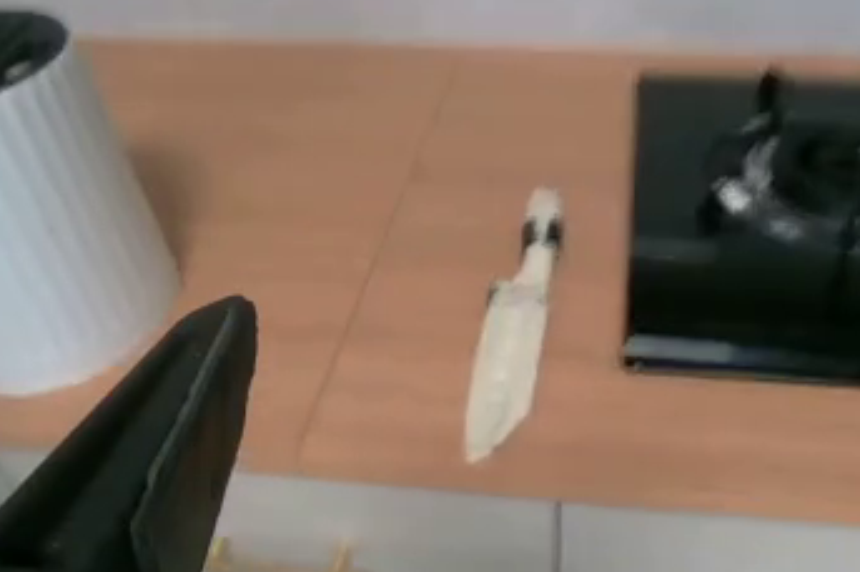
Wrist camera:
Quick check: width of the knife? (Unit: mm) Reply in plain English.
About 43 millimetres across.
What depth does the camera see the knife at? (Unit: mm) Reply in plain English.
528 millimetres, roughly.
